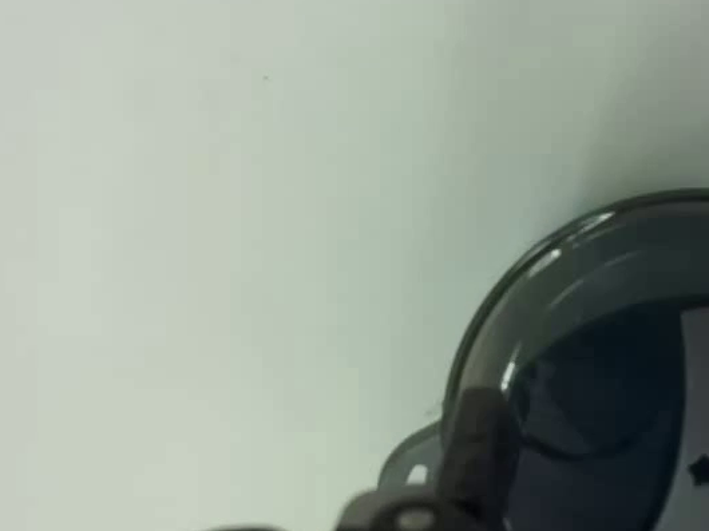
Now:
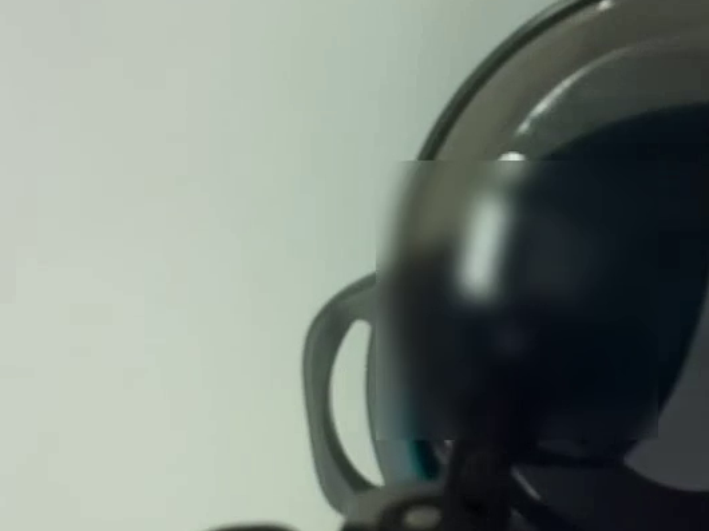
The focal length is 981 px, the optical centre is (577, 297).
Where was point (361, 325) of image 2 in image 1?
[420, 469]
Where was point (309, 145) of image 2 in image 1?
[359, 294]
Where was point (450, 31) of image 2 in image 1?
[470, 199]
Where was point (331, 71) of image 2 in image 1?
[375, 236]
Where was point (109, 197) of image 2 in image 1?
[196, 343]
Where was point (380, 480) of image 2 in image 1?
out of view
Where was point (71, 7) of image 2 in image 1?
[163, 197]
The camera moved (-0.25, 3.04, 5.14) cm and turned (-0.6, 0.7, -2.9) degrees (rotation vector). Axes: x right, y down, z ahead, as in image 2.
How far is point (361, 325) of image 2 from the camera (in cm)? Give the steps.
Match in image 1: (420, 469)
Lens distortion: small
Without the rotation = (420, 469) rotated by (0.6, -0.7, 2.9) degrees = (400, 450)
Shift in y = 450 - 325 = 125 px
Pixels from centre = 450 - 297 = 153 px
Depth = (focal length * move down - pixels from centre * move ahead) / shift = (981 * 3.04 - 153 * 5.14) / 125 = (2982.24 - 786.42) / 125 = 2195.82 / 125 = 17.6 cm
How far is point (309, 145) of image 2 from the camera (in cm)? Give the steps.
Match in image 1: (359, 294)
Lens distortion: small
Without the rotation = (359, 294) rotated by (0.6, -0.7, 2.9) degrees = (347, 272)
Shift in y = 272 - 145 = 127 px
Pixels from centre = 272 - 297 = -25 px
Depth = (focal length * move down - pixels from centre * move ahead) / shift = (981 * 3.04 - (-25) * 5.14) / 127 = (2982.24 - (-128.5)) / 127 = 3110.74 / 127 = 24.5 cm
